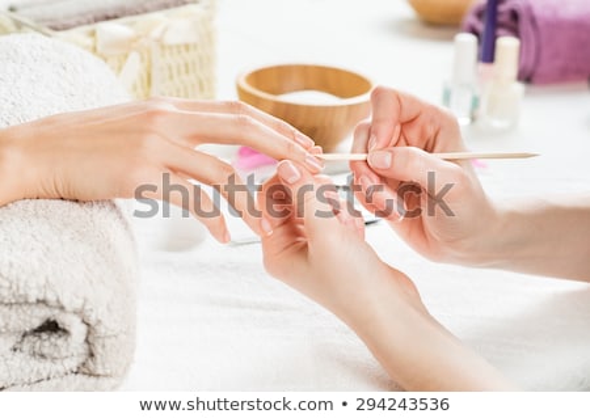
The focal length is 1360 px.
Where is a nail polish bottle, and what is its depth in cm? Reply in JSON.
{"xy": [463, 80], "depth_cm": 114.3}
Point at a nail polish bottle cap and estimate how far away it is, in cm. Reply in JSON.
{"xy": [464, 58], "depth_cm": 113.6}
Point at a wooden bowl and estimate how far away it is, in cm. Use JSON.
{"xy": [311, 106], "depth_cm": 99.6}
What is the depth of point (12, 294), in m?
0.724
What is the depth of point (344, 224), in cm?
82.3
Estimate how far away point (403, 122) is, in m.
0.888
